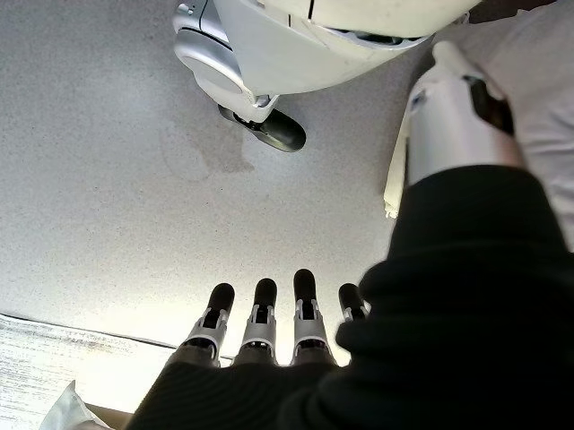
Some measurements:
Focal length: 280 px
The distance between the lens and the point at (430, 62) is 58cm.
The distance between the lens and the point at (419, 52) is 58cm.
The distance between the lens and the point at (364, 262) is 71cm.
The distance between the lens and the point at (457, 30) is 51cm.
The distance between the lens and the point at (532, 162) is 36cm.
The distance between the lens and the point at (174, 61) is 54cm.
